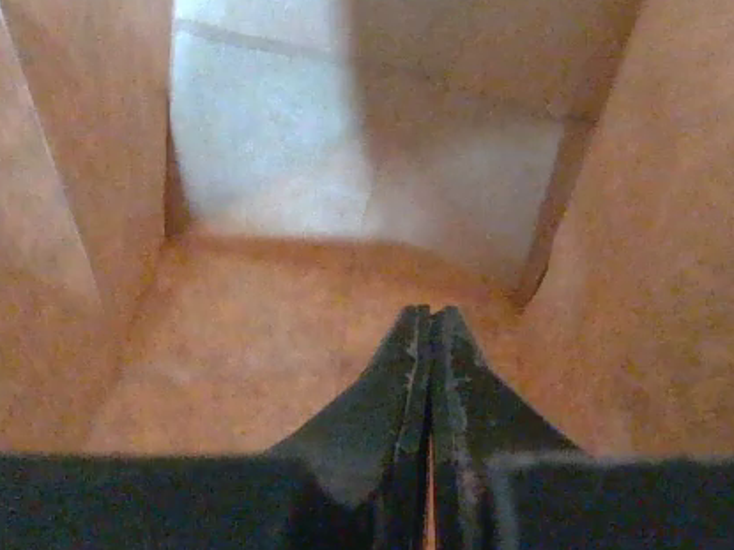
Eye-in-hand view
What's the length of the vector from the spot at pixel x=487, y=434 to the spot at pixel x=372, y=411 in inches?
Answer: 0.6
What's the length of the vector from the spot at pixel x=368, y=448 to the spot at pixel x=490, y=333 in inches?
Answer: 6.4
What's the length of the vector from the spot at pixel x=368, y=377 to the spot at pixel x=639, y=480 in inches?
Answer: 2.9
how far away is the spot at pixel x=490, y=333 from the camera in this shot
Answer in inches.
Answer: 9.4
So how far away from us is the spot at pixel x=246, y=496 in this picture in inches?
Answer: 1.3
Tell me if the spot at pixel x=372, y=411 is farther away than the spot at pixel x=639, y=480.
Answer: Yep
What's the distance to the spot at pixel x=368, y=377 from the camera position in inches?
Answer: 4.2
